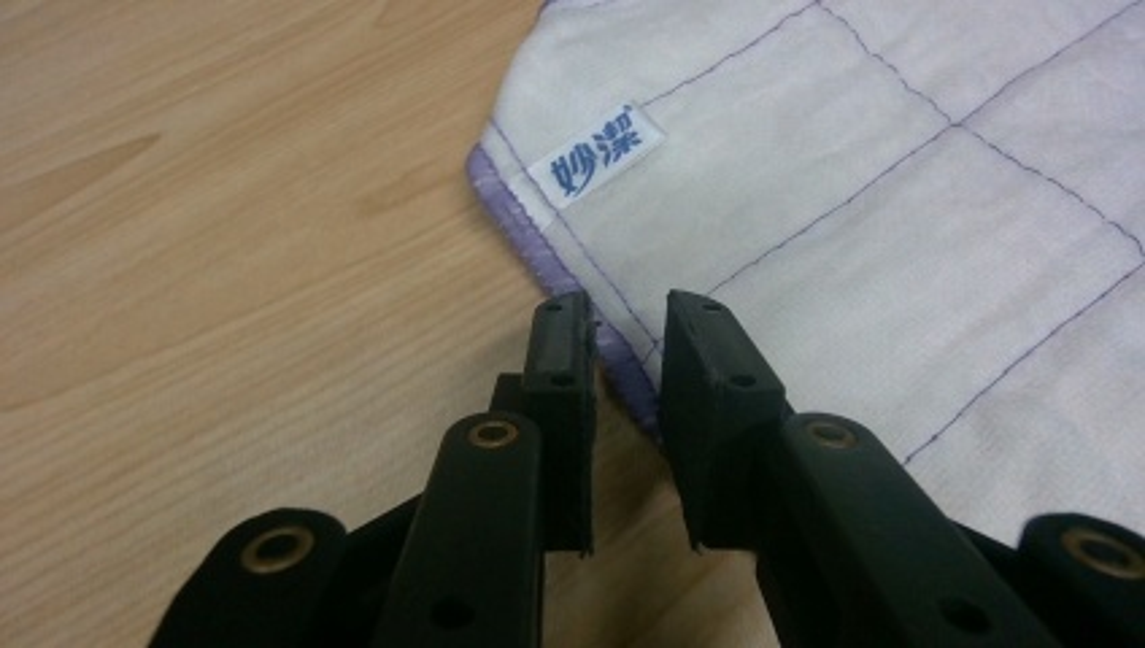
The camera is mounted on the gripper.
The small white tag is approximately 1.2 cm in width.
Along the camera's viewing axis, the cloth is 12.5 cm out.
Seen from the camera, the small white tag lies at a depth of 12.5 cm.
